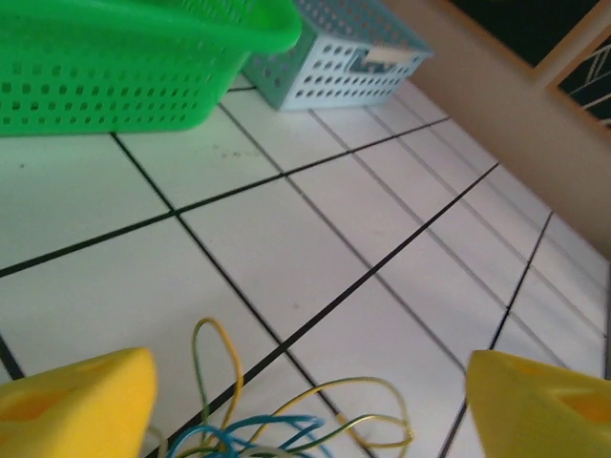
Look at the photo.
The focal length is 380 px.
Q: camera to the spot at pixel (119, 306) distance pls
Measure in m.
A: 0.17 m, roughly.
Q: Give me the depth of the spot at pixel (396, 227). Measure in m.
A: 0.32 m.
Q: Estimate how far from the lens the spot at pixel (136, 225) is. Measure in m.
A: I'd estimate 0.21 m.
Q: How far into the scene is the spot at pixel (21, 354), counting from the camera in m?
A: Close to 0.15 m.
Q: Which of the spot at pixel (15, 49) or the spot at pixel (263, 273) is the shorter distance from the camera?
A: Looks like the spot at pixel (15, 49).
